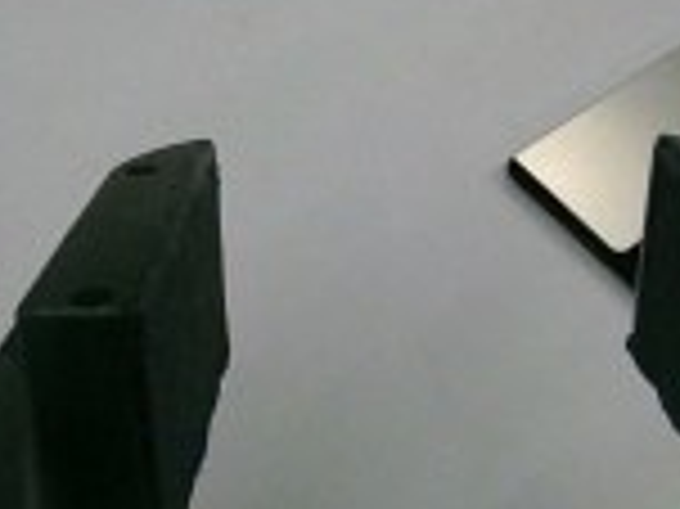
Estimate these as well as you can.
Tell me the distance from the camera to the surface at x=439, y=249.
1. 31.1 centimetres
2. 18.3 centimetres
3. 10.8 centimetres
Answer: 2. 18.3 centimetres
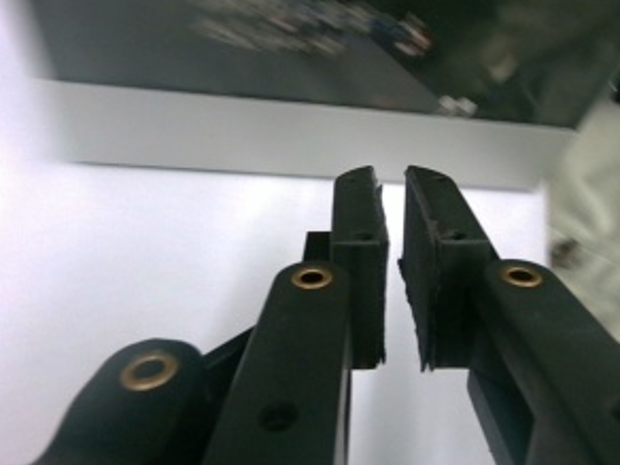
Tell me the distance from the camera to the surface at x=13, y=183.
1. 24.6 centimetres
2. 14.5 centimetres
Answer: 2. 14.5 centimetres
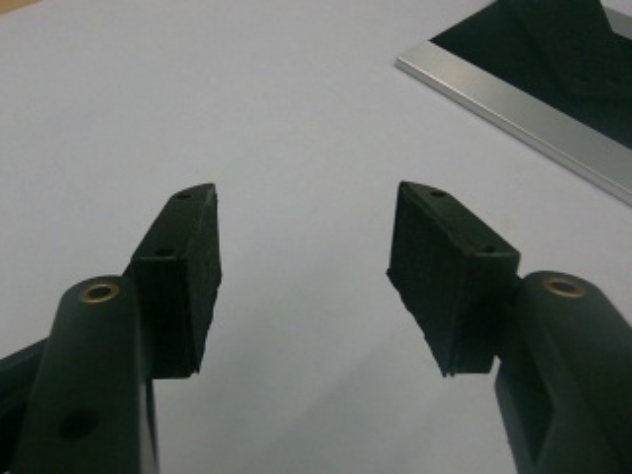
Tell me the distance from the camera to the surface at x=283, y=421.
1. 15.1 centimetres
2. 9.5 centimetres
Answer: 1. 15.1 centimetres
